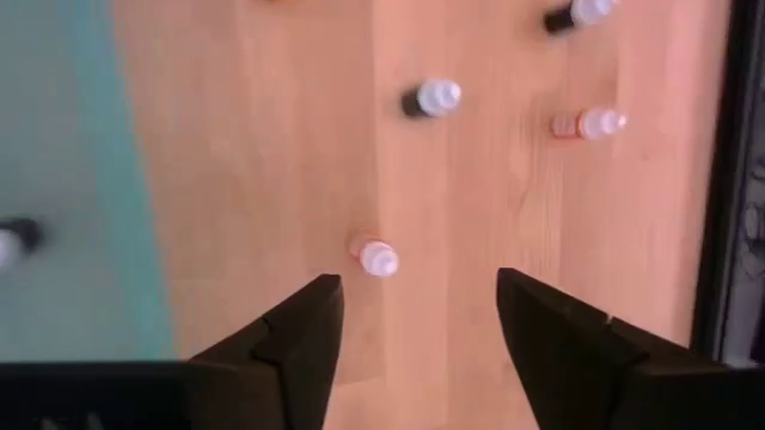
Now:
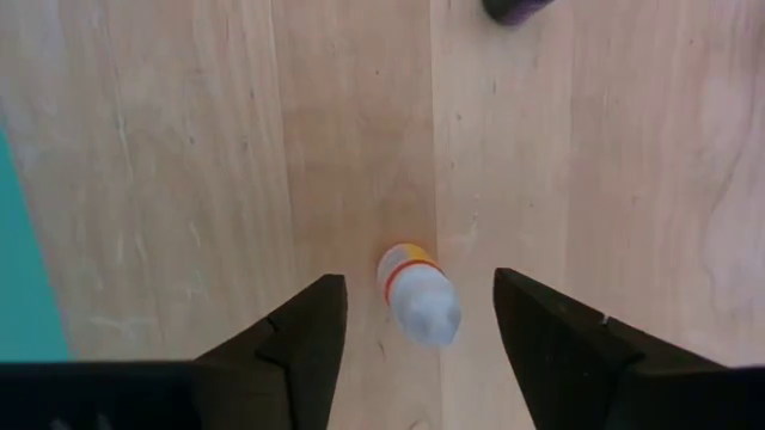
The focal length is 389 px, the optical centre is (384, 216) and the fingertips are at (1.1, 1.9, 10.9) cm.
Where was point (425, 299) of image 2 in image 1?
[379, 258]
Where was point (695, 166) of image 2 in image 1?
[508, 188]
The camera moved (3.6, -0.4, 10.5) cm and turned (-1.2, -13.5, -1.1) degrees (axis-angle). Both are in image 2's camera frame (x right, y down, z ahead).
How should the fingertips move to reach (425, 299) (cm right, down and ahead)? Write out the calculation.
In image 1: (379, 258)
Lens distortion: small
Without the rotation = (379, 258) rotated by (1.2, 13.5, 1.1) degrees = (471, 251)
Disparity in y = 251 − 299 = -48 px
Pixels from centre = 251 − 216 = 35 px
Depth = (focal length × move down − pixels from centre × move ahead) / disparity = (389 × (-0.4) − 35 × 10.5) / (-48) = (-155.6 − 367.5) / (-48) = -523.1 / (-48) = 10.9 cm
Right of the camera = (x − centre x) × depth / focal length = (425 − 384) × 10.9 / 389 = 1.1 cm
Down from the camera = (y − centre y) × depth / focal length = (299 − 216) × 10.9 / 389 = 2.3 cm
Offset = (right, down, depth) − fingertips = (1.1, 2.3, 10.9) − (1.1, 1.9, 10.9) = (0.0, 0.4, 0.0) cm
Between the fingers? yes
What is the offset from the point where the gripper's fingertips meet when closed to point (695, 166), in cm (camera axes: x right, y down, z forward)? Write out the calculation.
In image 1: (508, 188)
Lens distortion: small
Without the rotation = (508, 188) rotated by (1.2, 13.5, 1.1) degrees = (620, 180)
Disparity in x = 620 − 695 = -75 px
Pixels from centre = 620 − 384 = 236 px
Depth = (focal length × move right − pixels from centre × move ahead) / disparity = (389 × 3.6 − 236 × 10.5) / (-75) = (1400.4 − 2478) / (-75) = -1077.6 / (-75) = 14.4 cm
Right of the camera ≈ 11.7 cm
Down from the camera ≈ -1.9 cm
Offset = (right, down, depth) − fingertips = (11.7, -1.9, 14.4) − (1.1, 1.9, 10.9) = (10.6, -3.8, 3.5) cm
Between the fingers? no
